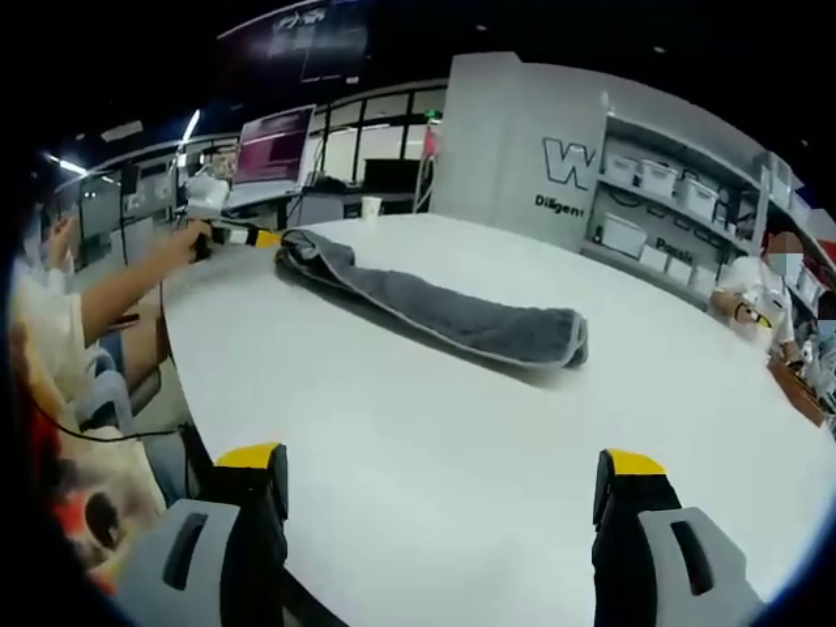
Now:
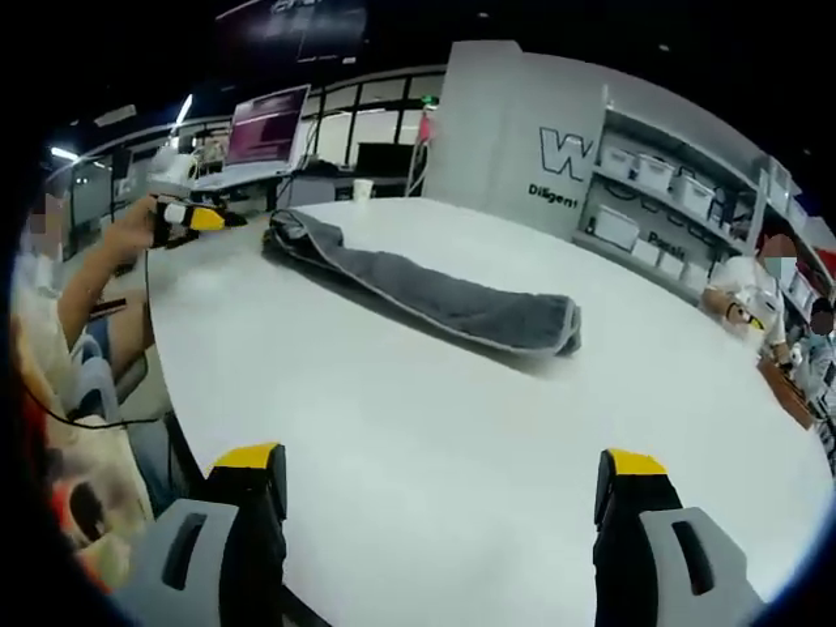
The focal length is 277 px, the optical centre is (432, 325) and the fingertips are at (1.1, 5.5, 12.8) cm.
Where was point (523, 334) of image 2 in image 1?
[532, 349]
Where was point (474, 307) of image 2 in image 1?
[484, 323]
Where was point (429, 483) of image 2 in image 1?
[437, 491]
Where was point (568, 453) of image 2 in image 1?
[574, 461]
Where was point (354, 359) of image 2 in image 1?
[368, 375]
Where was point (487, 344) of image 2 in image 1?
[496, 358]
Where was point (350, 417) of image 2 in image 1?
[362, 429]
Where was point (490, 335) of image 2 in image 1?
[499, 350]
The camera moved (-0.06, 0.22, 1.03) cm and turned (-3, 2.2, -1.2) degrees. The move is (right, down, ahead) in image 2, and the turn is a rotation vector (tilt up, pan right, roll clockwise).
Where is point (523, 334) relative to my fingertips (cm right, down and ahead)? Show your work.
Same point in image 1: (532, 349)
Lens distortion: small
With the camera's turn undone = (532, 349) rotated by (3, -2.2, 1.2) degrees = (519, 336)
Parallax in x = 519 - 523 = -4 px, too small to triangulate
Estimated depth: about 26.9 cm
Right of the camera: about 9.2 cm
Down from the camera: about 1.0 cm
Offset = (right, down, depth) - fingertips = (9.2, 1.0, 26.9) - (1.1, 5.5, 12.8) = (8.1, -4.5, 14.1) cm
Would closing now pinch that exact spot? no
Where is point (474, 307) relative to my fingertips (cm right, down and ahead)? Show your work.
Same point in image 1: (484, 323)
Lens distortion: small
With the camera's turn undone = (484, 323) rotated by (3, -2.2, 1.2) degrees = (473, 310)
Parallax in y = 310 - 307 = 3 px, too small to triangulate
Estimated depth: about 30.6 cm
Right of the camera = (x - centre x) * depth / focal length = (474 - 432) * 30.6 / 277 = 4.6 cm
Down from the camera = (y - centre y) * depth / focal length = (307 - 325) * 30.6 / 277 = -2.0 cm
Offset = (right, down, depth) - fingertips = (4.6, -2.0, 30.6) - (1.1, 5.5, 12.8) = (3.5, -7.5, 17.8) cm
Would closing now pinch that exact spot? no
